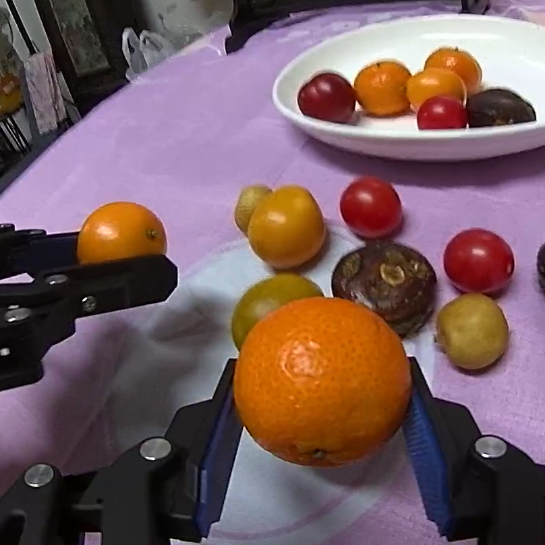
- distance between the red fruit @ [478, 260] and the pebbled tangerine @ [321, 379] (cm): 10
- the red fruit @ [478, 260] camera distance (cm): 15
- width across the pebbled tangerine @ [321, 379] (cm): 4
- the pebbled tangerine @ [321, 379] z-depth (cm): 9
